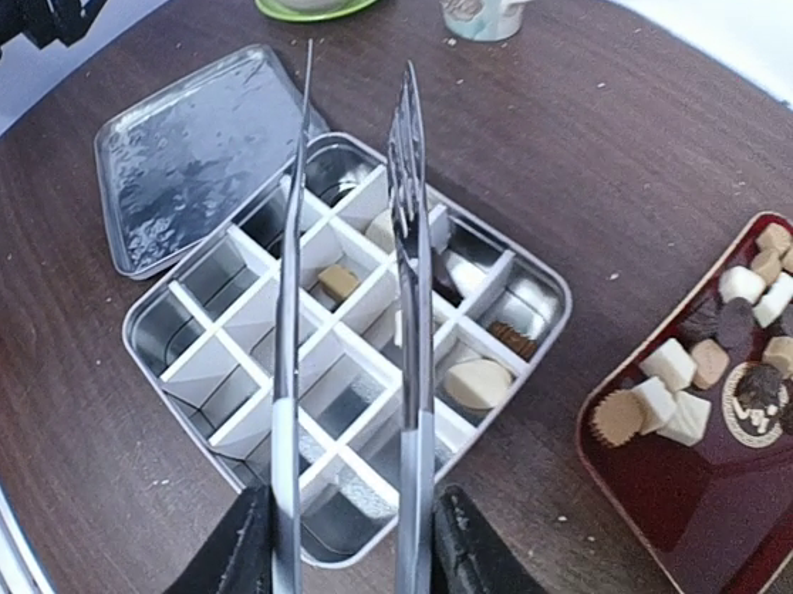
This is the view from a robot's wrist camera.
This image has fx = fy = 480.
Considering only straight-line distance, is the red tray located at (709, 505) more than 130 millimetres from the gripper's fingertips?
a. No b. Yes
b. Yes
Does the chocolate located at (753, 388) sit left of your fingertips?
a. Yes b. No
b. No
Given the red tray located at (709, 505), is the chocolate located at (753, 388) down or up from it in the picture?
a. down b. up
b. up
